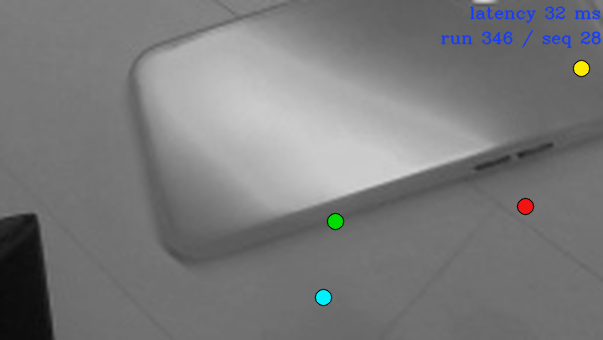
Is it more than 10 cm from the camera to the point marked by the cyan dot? Yep.
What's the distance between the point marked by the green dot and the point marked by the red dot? 5.6 cm.
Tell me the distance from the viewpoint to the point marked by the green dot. 19.2 cm.
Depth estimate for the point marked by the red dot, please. 18.6 cm.
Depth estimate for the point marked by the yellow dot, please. 20.1 cm.
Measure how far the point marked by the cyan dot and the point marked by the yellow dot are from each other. 10.8 cm.
